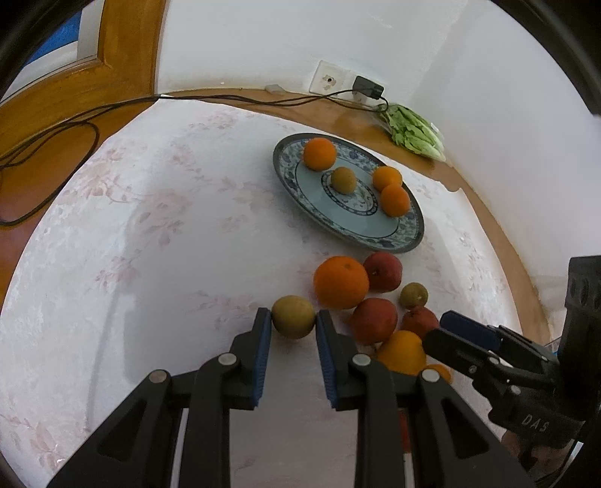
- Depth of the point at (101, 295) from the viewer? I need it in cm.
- 10.4 cm or so.
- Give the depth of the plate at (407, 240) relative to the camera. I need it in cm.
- I'd say 20.5 cm.
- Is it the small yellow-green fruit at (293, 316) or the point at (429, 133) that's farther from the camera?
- The point at (429, 133) lies farther out.
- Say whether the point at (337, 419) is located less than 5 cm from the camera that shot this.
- no
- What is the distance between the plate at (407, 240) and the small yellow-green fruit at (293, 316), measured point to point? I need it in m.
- ~0.151 m
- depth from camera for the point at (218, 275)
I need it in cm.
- I'd say 13.9 cm.
